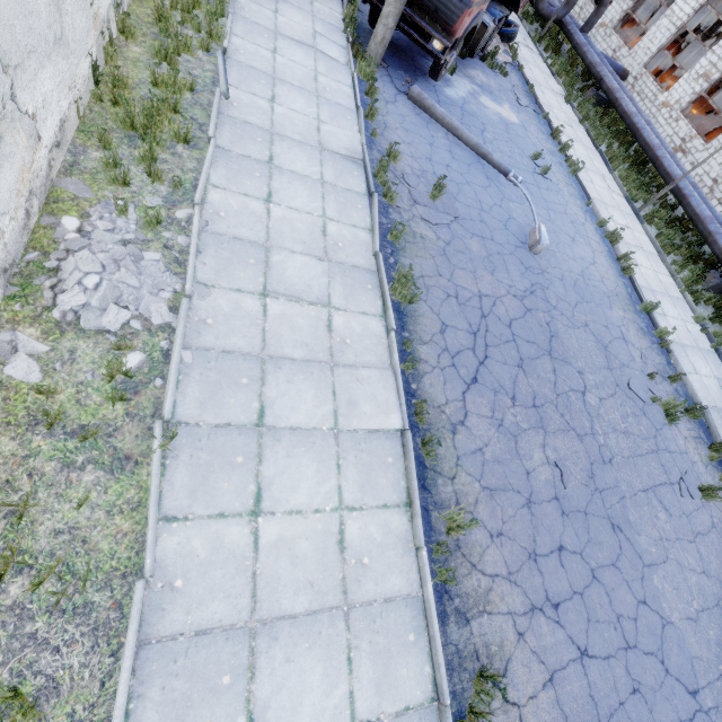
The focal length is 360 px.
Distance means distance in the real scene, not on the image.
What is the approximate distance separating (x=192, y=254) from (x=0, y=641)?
4.30m

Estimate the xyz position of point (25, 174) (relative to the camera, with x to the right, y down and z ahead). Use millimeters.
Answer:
(-3795, -2111, 4082)

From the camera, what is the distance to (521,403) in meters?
6.64

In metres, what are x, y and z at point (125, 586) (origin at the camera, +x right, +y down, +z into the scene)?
(-2.17, 2.07, 3.32)

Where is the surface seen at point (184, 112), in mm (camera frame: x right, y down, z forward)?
(-3108, -4379, 6355)

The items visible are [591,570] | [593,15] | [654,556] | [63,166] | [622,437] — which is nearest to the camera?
[63,166]

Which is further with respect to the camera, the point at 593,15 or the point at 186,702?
the point at 593,15

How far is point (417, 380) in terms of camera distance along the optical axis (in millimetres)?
5852

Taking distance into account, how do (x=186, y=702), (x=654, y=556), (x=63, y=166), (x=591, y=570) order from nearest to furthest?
1. (x=186, y=702)
2. (x=63, y=166)
3. (x=591, y=570)
4. (x=654, y=556)

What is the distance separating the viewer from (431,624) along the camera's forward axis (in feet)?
13.7

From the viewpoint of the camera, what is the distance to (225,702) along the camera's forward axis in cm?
325

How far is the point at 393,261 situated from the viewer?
272 inches

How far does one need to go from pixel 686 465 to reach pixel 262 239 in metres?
9.97

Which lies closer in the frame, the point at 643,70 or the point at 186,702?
the point at 186,702

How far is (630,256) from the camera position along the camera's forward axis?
36.4 ft

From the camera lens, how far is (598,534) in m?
6.00

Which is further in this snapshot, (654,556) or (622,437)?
(622,437)

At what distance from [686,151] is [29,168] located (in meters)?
26.4

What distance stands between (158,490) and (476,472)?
14.0 feet

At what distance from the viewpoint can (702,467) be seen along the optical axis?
8.18 metres

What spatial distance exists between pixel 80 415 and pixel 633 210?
18.3 meters

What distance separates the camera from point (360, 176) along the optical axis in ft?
25.2

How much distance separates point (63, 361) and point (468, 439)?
5.41 meters
